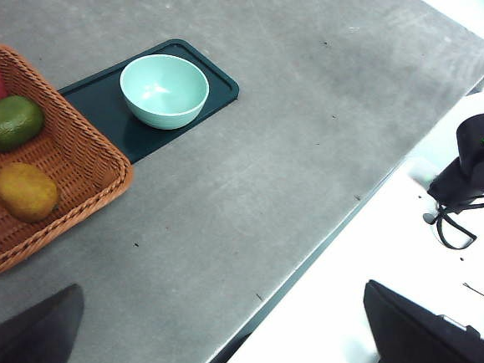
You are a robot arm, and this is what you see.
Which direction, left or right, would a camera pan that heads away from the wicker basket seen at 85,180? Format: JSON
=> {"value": "right"}
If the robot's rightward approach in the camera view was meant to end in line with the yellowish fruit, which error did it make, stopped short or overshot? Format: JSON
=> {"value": "overshot"}
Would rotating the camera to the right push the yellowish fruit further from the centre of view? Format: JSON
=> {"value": "yes"}
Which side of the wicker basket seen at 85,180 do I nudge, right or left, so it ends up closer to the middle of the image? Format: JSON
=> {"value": "left"}
